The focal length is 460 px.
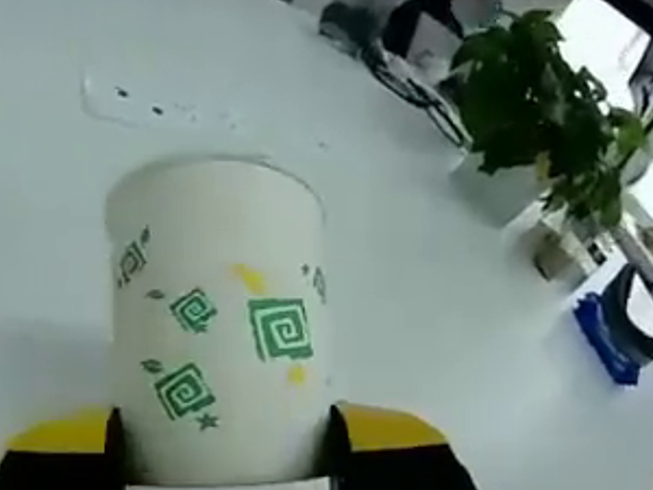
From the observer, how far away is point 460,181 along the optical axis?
0.729m

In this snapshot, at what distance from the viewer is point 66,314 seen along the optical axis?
0.197m

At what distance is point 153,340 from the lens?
95 mm

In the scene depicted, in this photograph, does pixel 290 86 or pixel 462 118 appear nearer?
pixel 290 86

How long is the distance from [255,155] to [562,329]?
49.3 centimetres

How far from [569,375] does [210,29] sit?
0.655 meters

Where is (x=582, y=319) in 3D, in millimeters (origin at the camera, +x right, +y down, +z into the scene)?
(419, 126, 658)

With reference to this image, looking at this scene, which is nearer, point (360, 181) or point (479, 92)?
point (360, 181)

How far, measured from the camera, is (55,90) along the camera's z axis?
29.4 centimetres

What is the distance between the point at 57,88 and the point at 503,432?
0.463 meters

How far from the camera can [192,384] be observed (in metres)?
0.090

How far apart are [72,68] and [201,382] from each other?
34.8 cm

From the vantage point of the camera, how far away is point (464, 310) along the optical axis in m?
0.446

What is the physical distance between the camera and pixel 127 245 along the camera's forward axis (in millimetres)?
105

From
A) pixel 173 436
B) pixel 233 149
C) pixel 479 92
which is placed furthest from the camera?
pixel 479 92

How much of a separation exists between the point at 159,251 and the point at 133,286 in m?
0.011

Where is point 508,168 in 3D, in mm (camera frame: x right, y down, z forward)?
(290, -109, 680)

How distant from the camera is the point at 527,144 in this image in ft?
2.068

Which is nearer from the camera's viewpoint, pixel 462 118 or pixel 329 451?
pixel 329 451

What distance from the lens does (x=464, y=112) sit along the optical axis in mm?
703

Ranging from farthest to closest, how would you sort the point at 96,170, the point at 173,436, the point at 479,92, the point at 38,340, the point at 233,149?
the point at 479,92, the point at 233,149, the point at 96,170, the point at 38,340, the point at 173,436

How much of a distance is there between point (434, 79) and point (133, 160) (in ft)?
3.566

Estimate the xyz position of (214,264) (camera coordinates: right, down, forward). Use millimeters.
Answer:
(-25, 4, 100)
